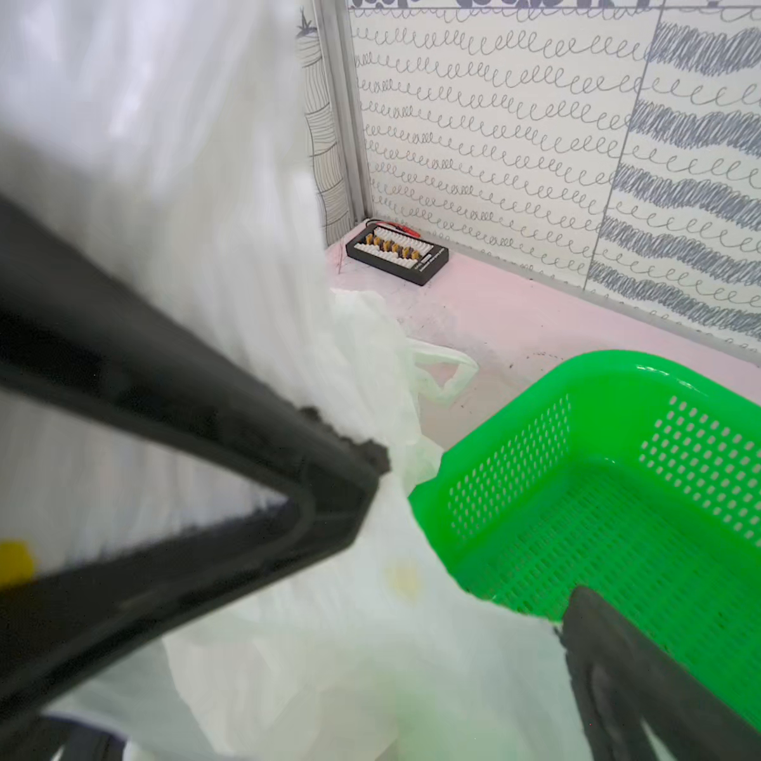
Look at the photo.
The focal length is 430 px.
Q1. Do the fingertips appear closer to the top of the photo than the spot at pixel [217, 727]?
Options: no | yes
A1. yes

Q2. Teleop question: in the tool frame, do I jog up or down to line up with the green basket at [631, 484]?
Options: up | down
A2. down

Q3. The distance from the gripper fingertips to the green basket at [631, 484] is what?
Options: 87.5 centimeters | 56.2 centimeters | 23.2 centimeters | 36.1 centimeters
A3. 36.1 centimeters

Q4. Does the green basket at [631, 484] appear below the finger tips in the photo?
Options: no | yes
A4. no

